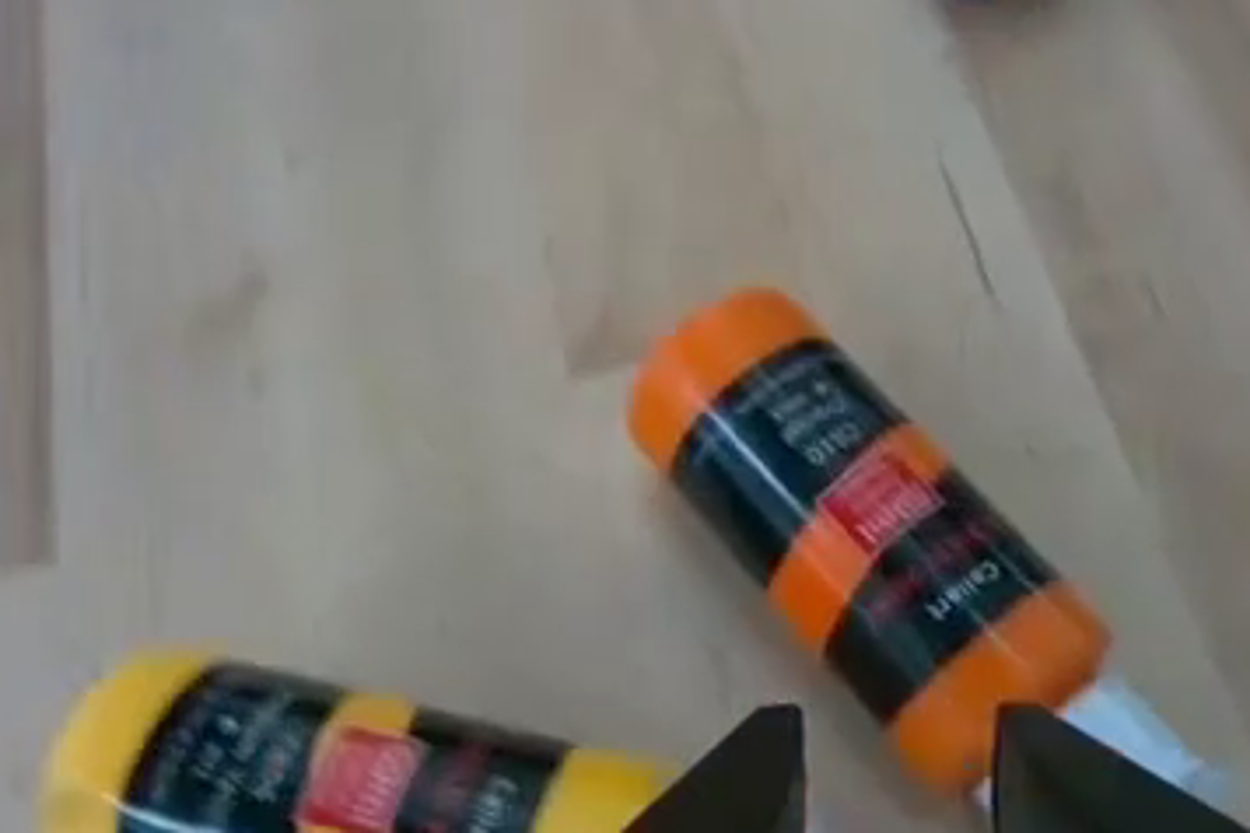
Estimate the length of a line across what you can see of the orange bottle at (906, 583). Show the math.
Actual span: about 3.1 cm
Endpoints: (821, 657), (991, 511)
Apparent span = sqrt((991 - 821)^2 + (657 - 511)^2) = 224 px
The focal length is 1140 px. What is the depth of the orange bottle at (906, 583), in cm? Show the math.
Distance = focal length * actual span / apparent span = 1140 * 3.1 / 224 = 15.8 cm
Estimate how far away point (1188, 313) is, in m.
0.208
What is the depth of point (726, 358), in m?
0.164
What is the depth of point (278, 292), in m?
0.204
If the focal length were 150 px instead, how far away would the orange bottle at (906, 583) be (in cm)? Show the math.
Distance = focal length * actual span / apparent span = 150 * 3.1 / 224 = 2.1 cm
